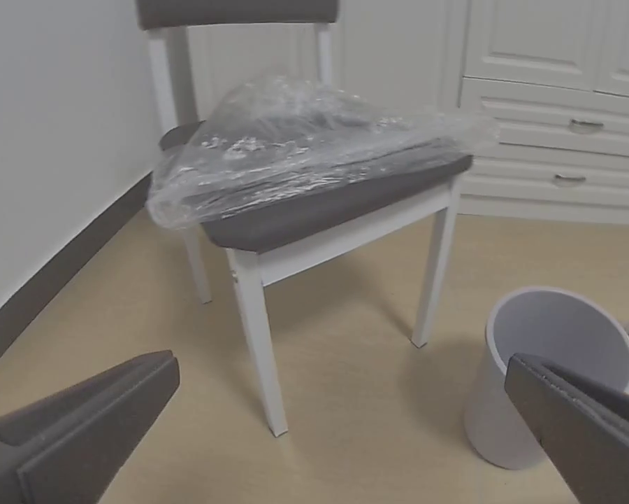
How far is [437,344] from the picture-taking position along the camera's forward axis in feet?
2.454

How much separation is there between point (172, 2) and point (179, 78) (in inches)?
28.48

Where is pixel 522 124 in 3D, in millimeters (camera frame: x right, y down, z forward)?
(592, -343, 887)

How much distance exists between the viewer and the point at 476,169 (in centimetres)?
101.1

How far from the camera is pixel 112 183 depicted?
1037 mm

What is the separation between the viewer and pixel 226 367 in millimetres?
722

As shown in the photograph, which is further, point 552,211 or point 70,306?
point 552,211

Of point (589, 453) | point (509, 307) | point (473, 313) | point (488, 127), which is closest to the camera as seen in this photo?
point (589, 453)

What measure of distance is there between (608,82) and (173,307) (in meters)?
1.300

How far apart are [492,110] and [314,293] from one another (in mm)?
690

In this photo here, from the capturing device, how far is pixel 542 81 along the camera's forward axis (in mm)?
797

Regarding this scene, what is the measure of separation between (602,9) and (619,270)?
735 millimetres

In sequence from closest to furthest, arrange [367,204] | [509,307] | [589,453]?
[589,453]
[367,204]
[509,307]

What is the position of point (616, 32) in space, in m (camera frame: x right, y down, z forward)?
(0.817, -0.553, 0.661)

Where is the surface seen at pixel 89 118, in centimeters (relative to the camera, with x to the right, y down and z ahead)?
(-65.0, -35.3, 89.5)

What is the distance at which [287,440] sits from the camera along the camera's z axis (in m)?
0.604

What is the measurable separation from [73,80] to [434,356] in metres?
1.116

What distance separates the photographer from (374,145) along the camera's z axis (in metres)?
0.390

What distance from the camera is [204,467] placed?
0.564 meters

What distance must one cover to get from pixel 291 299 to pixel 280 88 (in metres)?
0.503

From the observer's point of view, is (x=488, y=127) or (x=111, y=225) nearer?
(x=488, y=127)

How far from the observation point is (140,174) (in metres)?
1.167
